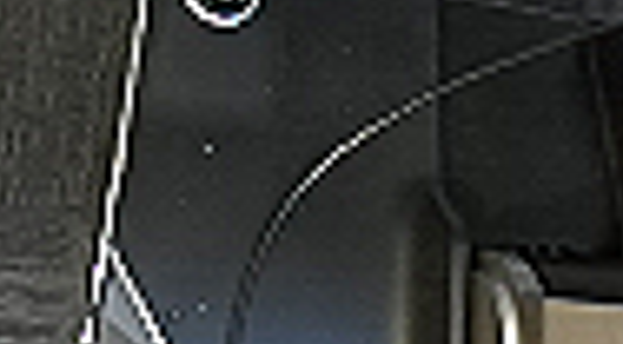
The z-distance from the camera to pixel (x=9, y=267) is 65.0cm.
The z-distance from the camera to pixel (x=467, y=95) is 50.8cm.
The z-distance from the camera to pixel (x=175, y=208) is 40.3cm.
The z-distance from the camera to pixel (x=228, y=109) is 42.7cm.
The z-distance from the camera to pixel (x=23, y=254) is 65.3cm.
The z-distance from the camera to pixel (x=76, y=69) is 68.7cm.
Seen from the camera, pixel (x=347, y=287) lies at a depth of 40.8cm.
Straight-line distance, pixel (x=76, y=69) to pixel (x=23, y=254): 20.3cm.
